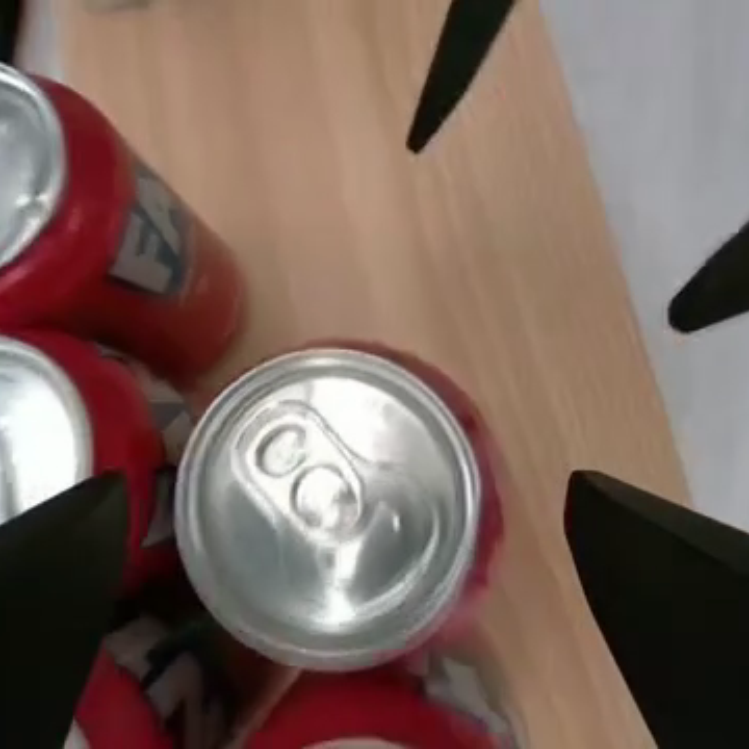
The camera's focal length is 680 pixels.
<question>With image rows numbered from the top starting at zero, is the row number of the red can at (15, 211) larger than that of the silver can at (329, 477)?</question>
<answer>no</answer>
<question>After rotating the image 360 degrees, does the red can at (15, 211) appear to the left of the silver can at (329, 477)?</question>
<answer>yes</answer>
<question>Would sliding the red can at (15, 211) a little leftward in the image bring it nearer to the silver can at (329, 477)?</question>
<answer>no</answer>
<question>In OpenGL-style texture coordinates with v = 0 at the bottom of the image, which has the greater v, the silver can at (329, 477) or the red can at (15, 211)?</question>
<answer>the red can</answer>
